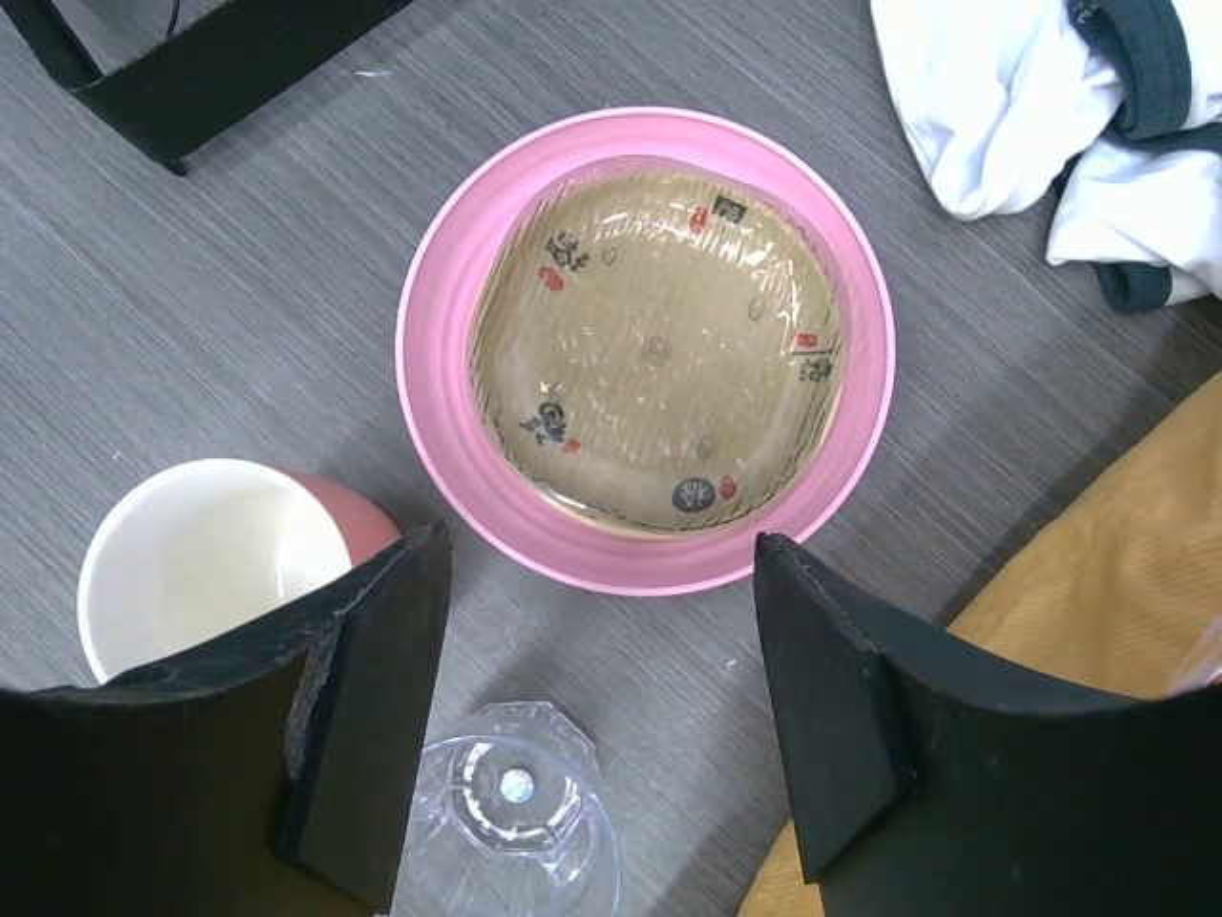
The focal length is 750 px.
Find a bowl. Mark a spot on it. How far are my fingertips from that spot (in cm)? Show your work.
Where the fingertips would meet: pixel (599, 548), depth ≈ 14.9 cm
Bowl: pixel (541, 434), depth ≈ 30.9 cm
Ahead = object depth - fingertip depth = 30.9 - 14.9 = 16.0 cm
Right of the fingertips ≈ -2.7 cm
Down from the fingertips ≈ -2.7 cm
Distance = sqrt(ahead^2 + right^2 + down^2) = sqrt(16.0^2 + (-2.7)^2 + (-2.7)^2) = 16.4 cm
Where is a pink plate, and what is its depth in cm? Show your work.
Pixel: (575, 553)
Opposite edges: (398, 352), (894, 352)
Apparent size = 894 - 398 = 496 px
Physical size ≈ 19.7 cm
Distance = focal length * physical size / apparent size = 750 * 19.7 / 496 = 29.8 cm
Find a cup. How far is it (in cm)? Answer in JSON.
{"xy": [222, 539], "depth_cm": 27.0}
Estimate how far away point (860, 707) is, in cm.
8.6
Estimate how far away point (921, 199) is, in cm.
33.0
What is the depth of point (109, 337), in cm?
32.8
